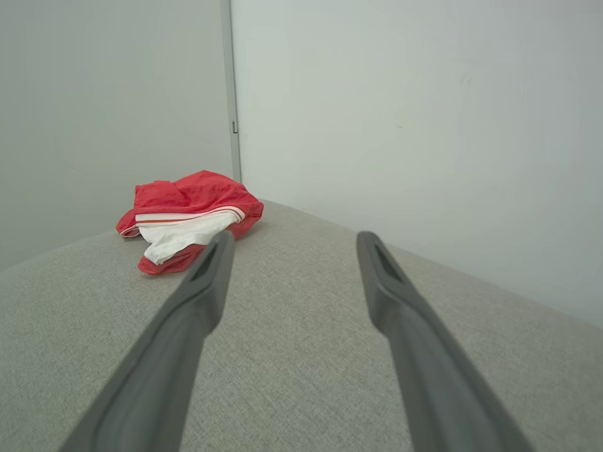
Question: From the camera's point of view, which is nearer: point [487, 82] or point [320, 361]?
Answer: Point [320, 361], by the look of it.

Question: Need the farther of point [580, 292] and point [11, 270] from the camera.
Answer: Point [580, 292] is deeper.

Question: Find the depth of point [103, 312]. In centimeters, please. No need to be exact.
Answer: 32cm, roughly.

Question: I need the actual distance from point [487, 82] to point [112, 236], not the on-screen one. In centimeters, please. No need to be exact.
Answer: Close to 67cm.

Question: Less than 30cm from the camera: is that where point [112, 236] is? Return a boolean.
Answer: False

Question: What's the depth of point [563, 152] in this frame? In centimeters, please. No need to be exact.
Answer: The camera is 46cm from point [563, 152].

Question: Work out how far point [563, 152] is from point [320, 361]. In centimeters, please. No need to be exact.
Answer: Around 48cm.

